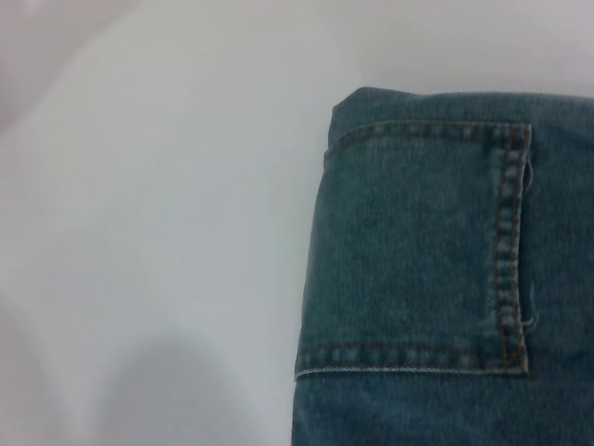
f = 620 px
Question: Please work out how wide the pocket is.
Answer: 8.7 centimeters.

